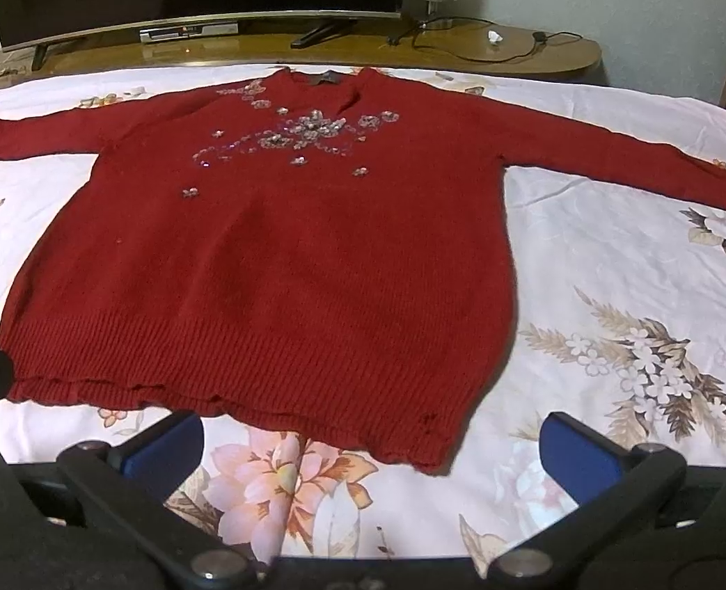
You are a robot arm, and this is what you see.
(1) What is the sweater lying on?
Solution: The sweater is lying on a pale sheet with a floral print.
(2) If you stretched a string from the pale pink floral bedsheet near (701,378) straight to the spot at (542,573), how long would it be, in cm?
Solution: 33.5
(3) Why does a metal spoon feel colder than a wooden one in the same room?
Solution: Metal conducts heat away from your hand faster than wood does.
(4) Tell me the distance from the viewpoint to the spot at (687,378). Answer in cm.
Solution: 31.0
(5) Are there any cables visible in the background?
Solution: Yes, there are dark cables in the background.
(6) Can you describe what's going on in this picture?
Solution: A red knitted sweater with shiny decorations near the neckline is spread out on a pale sheet printed with flowers. Behind it is a wooden surface with a dark screen, a small box and some cables. Two black gripper fingers with blue pads reach in from the bottom of the view.
